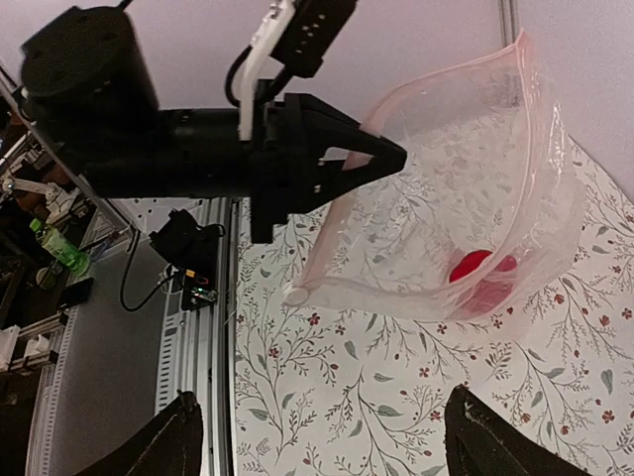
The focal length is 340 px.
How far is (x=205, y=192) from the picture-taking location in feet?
0.627

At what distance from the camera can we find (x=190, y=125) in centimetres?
17.4

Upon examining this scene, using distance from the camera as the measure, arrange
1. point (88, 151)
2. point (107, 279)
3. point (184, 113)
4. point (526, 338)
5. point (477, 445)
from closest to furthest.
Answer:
1. point (477, 445)
2. point (88, 151)
3. point (184, 113)
4. point (526, 338)
5. point (107, 279)

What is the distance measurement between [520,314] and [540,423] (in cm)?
14.6

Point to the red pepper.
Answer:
[470, 265]

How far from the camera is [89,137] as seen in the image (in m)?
0.130

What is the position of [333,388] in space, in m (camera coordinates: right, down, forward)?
(0.019, 0.199, 0.411)

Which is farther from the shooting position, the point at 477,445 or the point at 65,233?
the point at 65,233

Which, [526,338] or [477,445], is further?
[526,338]

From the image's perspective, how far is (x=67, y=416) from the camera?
0.503 meters

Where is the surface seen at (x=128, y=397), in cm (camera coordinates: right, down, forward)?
(-34.4, 29.1, 49.6)

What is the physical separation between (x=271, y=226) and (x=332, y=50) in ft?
1.749

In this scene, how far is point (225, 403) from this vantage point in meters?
0.443

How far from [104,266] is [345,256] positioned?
2.185 feet

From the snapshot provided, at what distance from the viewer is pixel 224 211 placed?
739mm

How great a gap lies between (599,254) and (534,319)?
15.6cm

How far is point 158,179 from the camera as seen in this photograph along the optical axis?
17.8 centimetres

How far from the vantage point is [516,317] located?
0.380m
